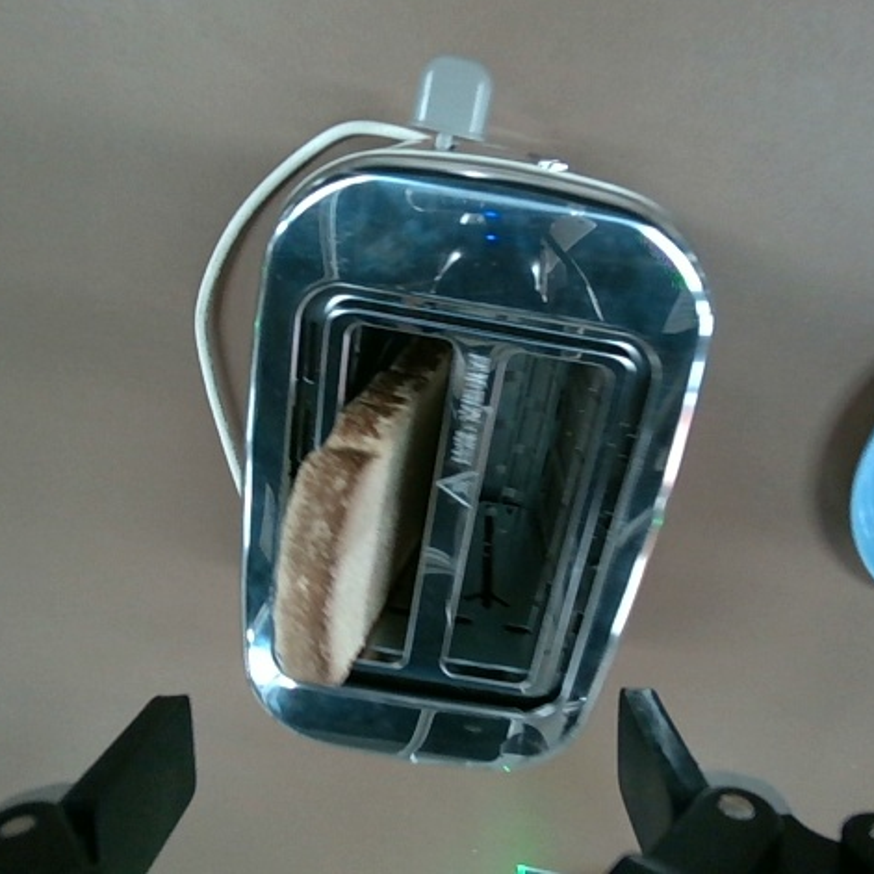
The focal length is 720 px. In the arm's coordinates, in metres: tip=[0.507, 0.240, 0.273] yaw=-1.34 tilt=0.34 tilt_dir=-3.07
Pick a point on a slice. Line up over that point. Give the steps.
Slice: at (353, 522)
Spot straight below the gripper: (443, 491)
Error right in the picture: about -0.026 m
Error up in the picture: about 0.006 m, ignoring height (the point only appears below the landing spot because of the viewpoint)
Picture right, in the arm's axes = (cos(yaw), sin(yaw)) = (cos(-1.34), sin(-1.34)) = (0.229, -0.973)
Picture up, in the arm's axes = (-sin(yaw), cos(yaw)) = (0.973, 0.229)
Move = error right * picture right + error up * picture up = -0.026 * (0.229, -0.973) + 0.006 * (0.973, 0.229) = (0.000, 0.027) m
Goal = tip + move = (0.507, 0.240) + (0.000, 0.027) = (0.507, 0.267) m
Distance to move = sqrt(0.000^2 + 0.027^2) = 0.027 m
Lined up before moving (within 0.02 m)? 0.027 >= 0.02, so no
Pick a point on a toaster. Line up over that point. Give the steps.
Toaster: at (559, 290)
Spot straight below the gripper: (443, 491)
Error right in the picture: about 0.038 m
Error up in the picture: about 0.072 m
Picture right, in the arm's axes = (cos(yaw), sin(yaw)) = (cos(-1.34), sin(-1.34)) = (0.229, -0.973)
Picture up, in the arm's axes = (-sin(yaw), cos(yaw)) = (0.973, 0.229)
Move = error right * picture right + error up * picture up = 0.038 * (0.229, -0.973) + 0.072 * (0.973, 0.229) = (0.079, -0.020) m
Goal = tip + move = (0.507, 0.240) + (0.079, -0.020) = (0.586, 0.220) m
Distance to move = sqrt(0.079^2 + (-0.020)^2) = 0.081 m
Lined up before moving (within 0.02 m)? 0.081 >= 0.02, so no
